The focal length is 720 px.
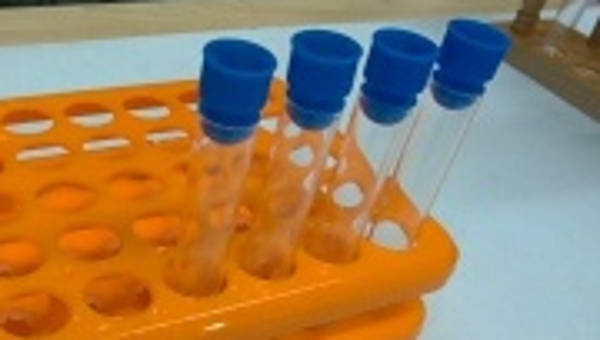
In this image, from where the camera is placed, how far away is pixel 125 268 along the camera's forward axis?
190 millimetres

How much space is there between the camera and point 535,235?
338 millimetres

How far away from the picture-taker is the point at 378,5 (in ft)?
1.99

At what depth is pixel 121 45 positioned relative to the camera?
41.3 centimetres

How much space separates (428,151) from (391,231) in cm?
2.7

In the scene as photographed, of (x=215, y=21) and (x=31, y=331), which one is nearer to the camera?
(x=31, y=331)

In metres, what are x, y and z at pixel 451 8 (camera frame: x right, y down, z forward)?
(0.122, -0.133, 0.633)

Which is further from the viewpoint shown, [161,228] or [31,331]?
[161,228]

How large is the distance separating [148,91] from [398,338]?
0.13 m

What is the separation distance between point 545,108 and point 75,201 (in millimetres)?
320

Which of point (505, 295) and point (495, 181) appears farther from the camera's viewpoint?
point (495, 181)

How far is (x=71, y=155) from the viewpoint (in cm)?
22.9

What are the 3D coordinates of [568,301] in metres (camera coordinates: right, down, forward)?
(0.105, 0.053, 0.303)

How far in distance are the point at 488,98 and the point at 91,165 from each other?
287 mm

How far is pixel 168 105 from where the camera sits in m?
0.27

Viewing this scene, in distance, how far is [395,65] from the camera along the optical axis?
6.96 inches

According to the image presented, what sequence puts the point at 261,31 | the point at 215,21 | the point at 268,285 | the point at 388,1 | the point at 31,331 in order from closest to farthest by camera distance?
the point at 31,331
the point at 268,285
the point at 261,31
the point at 215,21
the point at 388,1

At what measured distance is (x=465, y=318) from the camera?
11.05 inches

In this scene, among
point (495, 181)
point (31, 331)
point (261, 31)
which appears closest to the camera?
point (31, 331)

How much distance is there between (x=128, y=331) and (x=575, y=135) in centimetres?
33.0

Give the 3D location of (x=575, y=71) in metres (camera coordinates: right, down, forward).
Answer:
(0.165, -0.059, 0.474)

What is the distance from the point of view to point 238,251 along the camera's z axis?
8.22 inches
